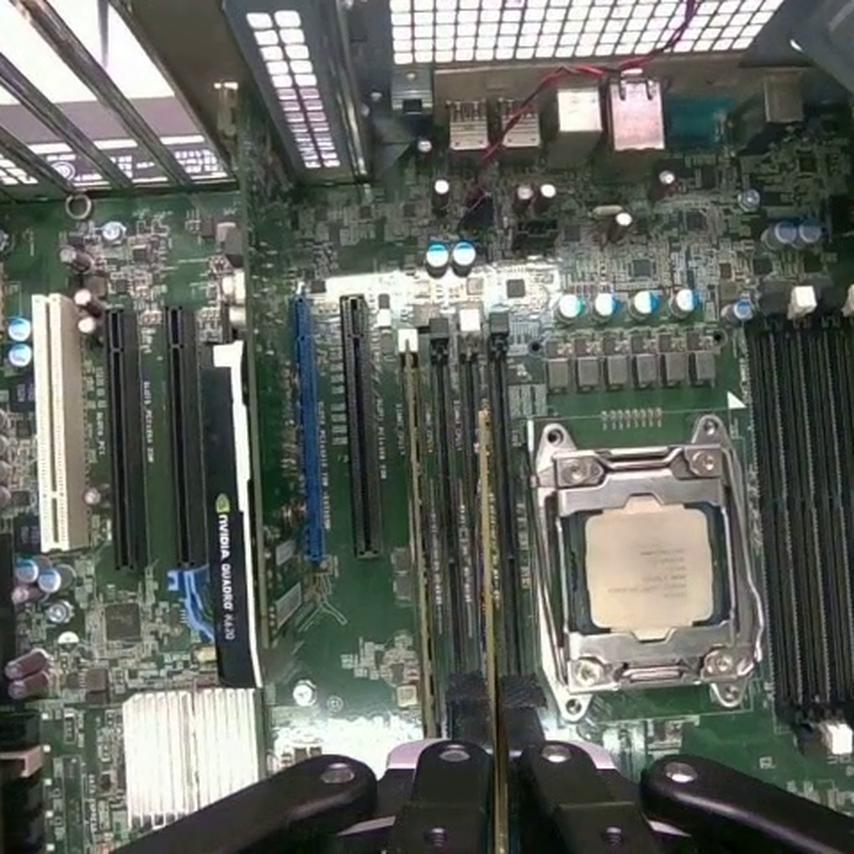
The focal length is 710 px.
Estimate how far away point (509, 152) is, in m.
0.244
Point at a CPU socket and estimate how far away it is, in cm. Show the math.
Position in the image: (646, 566)
Edges: (636, 449), (655, 685)
Size in pixels = √((655 - 636)² + (685 - 449)²) = 237 px
Real size ≈ 8.2 cm
Depth = focal length · real size / size in pixels = 710 · 8.2 / 237 = 24.6 cm
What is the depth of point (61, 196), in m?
0.249
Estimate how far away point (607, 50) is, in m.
0.217
